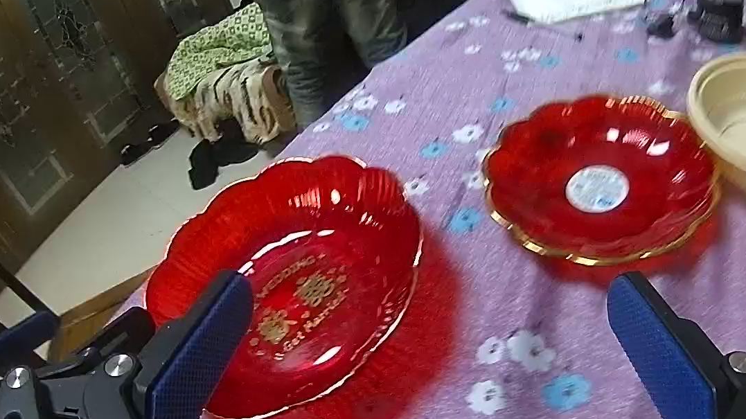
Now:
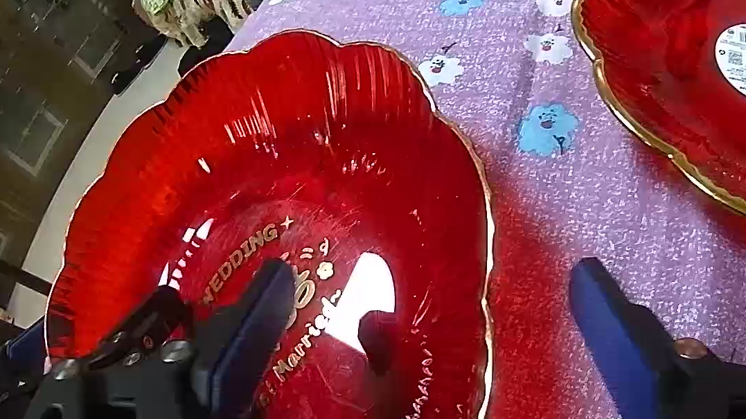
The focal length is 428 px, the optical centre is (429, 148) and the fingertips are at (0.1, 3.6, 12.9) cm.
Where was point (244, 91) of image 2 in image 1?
[305, 182]
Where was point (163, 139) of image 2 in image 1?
[249, 199]
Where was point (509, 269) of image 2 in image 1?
[433, 282]
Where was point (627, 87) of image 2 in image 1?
[503, 204]
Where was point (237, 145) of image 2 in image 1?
[296, 210]
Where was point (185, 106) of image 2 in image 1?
[268, 183]
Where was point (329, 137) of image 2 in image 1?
[353, 213]
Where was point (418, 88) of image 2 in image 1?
[400, 191]
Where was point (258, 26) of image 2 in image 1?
[308, 143]
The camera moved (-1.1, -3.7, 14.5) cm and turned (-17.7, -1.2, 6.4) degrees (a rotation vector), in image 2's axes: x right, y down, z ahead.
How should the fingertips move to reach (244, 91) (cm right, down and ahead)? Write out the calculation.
Match in image 1: (305, 182)
Lens distortion: too large to triangulate
Depth by eye: about 16.5 cm
Right of the camera: about -7.7 cm
Down from the camera: about -2.4 cm
Offset = (right, down, depth) - fingertips = (-7.7, -2.4, 16.5) - (0.1, 3.6, 12.9) = (-7.8, -6.0, 3.6) cm
Between the fingers? no
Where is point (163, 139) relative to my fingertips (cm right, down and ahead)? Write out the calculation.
Match in image 1: (249, 199)
Lens distortion: too large to triangulate
Depth by eye: about 17.2 cm
Right of the camera: about -12.4 cm
Down from the camera: about -0.4 cm
Offset = (right, down, depth) - fingertips = (-12.4, -0.4, 17.2) - (0.1, 3.6, 12.9) = (-12.5, -4.0, 4.3) cm
Between the fingers? no
